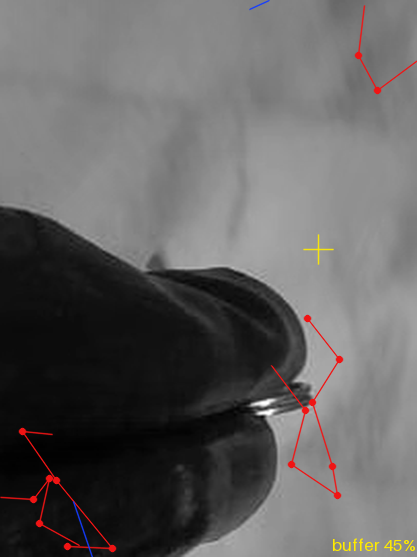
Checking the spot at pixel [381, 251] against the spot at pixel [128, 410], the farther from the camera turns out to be the spot at pixel [381, 251].
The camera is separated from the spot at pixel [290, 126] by 67.9cm.
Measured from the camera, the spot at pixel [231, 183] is 66.4cm away.
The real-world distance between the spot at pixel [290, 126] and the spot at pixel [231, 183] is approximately 7.1cm.
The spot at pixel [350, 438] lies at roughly 68.1cm from the camera.
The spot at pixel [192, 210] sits 65.8cm from the camera.
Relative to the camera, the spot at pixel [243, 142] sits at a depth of 67.0cm.
